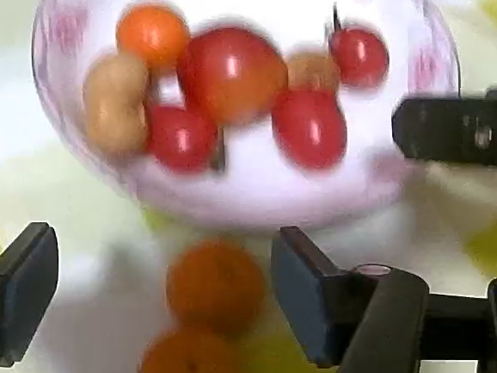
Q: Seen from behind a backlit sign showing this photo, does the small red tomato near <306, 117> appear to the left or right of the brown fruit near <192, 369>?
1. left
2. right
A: 1
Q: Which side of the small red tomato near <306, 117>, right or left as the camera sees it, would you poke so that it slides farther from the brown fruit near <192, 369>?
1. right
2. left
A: 2
